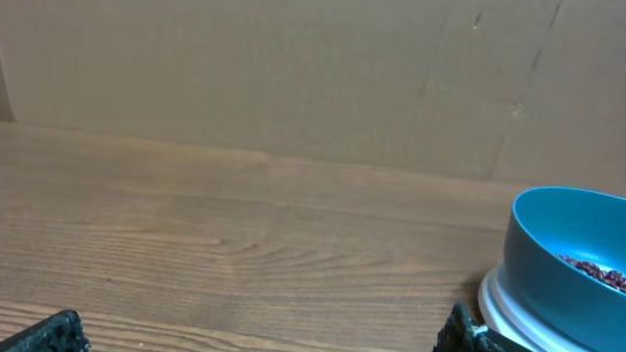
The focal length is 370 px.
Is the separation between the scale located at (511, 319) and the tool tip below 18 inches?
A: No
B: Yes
B
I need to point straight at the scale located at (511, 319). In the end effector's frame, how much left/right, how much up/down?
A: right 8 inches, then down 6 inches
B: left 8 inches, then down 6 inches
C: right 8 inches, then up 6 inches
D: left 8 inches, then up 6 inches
A
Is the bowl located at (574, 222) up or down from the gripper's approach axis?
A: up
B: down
B
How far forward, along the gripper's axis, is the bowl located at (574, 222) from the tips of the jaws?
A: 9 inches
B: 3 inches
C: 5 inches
A
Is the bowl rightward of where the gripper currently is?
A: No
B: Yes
B
